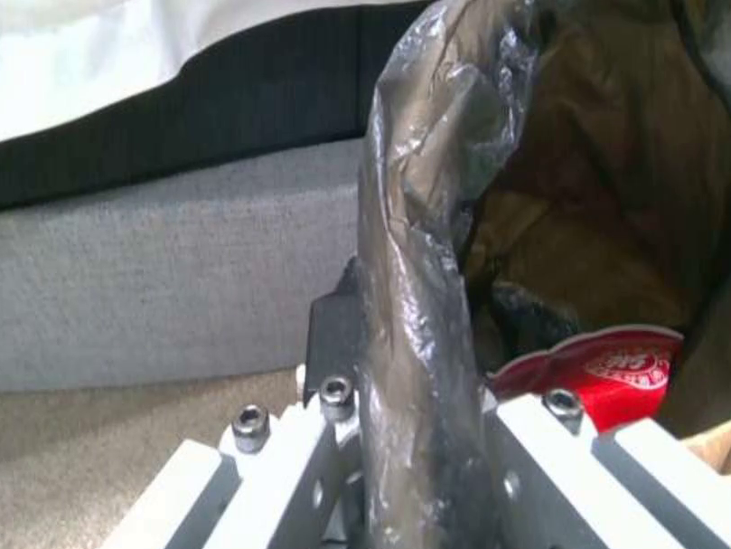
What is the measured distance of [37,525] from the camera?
14.49 inches

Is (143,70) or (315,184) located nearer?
(143,70)

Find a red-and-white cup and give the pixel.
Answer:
(620,372)

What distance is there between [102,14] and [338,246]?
0.752ft

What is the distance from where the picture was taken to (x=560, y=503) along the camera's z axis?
0.07 metres

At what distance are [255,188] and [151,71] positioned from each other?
12.4cm

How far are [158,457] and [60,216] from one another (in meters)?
0.19

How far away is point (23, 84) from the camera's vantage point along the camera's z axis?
0.24 meters

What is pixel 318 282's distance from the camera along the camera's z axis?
42.3 centimetres

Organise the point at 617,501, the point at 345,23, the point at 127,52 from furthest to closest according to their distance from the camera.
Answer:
the point at 345,23 > the point at 127,52 > the point at 617,501

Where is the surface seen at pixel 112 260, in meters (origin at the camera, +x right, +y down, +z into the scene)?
(-0.218, -0.009, 0.364)

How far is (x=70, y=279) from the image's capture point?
36.6 cm

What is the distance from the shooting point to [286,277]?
0.41 m

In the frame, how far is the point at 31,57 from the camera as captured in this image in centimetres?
23.3

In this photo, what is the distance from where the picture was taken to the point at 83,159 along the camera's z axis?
0.32 m

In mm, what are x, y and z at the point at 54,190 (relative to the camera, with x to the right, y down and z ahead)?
(-242, -49, 325)

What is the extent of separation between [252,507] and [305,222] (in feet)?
1.06

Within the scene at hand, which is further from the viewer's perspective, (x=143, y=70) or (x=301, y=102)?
(x=301, y=102)
